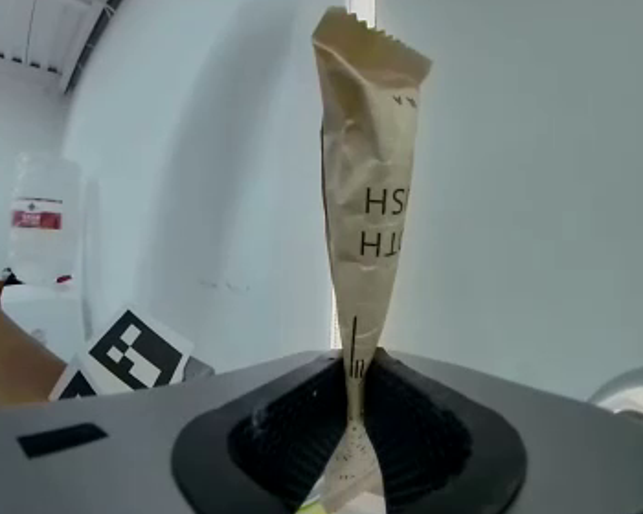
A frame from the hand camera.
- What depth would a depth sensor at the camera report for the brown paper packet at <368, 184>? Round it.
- approximately 0.07 metres
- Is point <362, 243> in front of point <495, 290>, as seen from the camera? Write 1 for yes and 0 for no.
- 1
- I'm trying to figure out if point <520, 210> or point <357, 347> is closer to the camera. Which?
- point <357, 347>
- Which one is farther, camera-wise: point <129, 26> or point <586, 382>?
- point <129, 26>
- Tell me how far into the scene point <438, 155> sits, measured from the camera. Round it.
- approximately 0.33 metres
